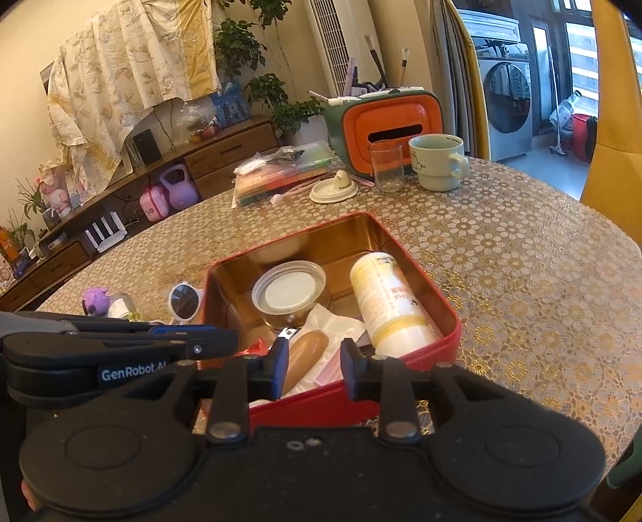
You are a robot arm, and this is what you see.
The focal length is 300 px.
Q: need distance point x=359, y=286 to point x=179, y=357
I need it in meters.
A: approx. 0.161 m
Q: Find the depth of point x=179, y=357. I need it in meters.
A: approx. 0.121 m
Q: Which is nearer to the camera, would you say: point x=323, y=349 or point x=446, y=60?
A: point x=323, y=349
Q: Please tell me the depth of point x=494, y=151 as seen from the camera. I need it in meters.
A: approx. 1.491 m
Q: I'm wondering how far point x=555, y=155 is from point x=494, y=151. I need it in meters.
A: approx. 0.738 m
Q: Can you tell how far point x=359, y=286 is from the camera (meters)?
A: approx. 0.245 m
Q: Next, the distance between point x=446, y=60 and point x=325, y=366. I need it in meters.
A: approx. 1.431 m
